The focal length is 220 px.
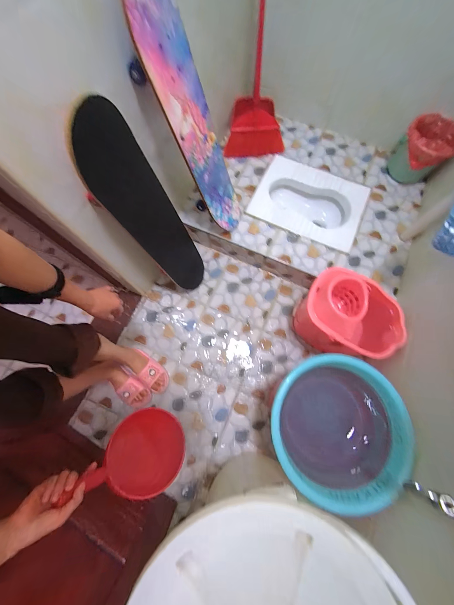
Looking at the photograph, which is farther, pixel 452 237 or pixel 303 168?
pixel 303 168

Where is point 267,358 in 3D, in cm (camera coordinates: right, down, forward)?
(18.9, 26.4, 103.6)

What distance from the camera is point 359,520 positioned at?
23.65 inches

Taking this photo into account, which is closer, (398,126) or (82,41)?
(82,41)

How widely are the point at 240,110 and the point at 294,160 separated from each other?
35.8 cm

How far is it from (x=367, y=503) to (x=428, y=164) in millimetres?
1351

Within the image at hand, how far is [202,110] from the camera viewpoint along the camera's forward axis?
2.304 feet

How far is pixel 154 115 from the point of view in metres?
0.660

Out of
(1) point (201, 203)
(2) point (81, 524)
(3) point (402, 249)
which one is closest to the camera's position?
(2) point (81, 524)

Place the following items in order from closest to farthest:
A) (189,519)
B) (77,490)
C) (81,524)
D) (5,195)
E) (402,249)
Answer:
(189,519) < (77,490) < (5,195) < (81,524) < (402,249)

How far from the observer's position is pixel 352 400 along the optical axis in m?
0.720

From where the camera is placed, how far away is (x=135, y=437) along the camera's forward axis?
0.612 meters

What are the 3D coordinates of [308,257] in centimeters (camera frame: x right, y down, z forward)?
(37.8, -20.9, 102.6)

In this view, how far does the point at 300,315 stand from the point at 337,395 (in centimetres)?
36.9

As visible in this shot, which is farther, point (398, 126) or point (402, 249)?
point (398, 126)

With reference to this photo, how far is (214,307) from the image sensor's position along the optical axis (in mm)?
1113

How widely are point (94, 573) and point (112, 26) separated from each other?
4.038ft

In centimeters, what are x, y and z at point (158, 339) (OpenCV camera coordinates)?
(-32.8, 17.9, 105.2)

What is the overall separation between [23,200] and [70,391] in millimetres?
584

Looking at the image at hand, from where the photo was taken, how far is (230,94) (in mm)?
1145

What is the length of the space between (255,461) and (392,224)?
123.6 centimetres

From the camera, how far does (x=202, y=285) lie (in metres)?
1.139

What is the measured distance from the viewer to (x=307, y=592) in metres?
0.380
